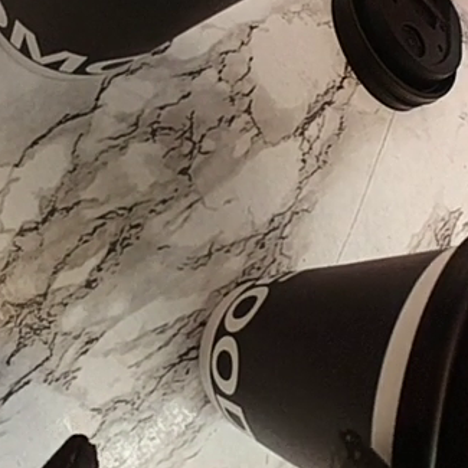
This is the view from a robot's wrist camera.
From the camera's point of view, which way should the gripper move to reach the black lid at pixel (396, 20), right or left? right
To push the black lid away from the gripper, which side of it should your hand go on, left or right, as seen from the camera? left
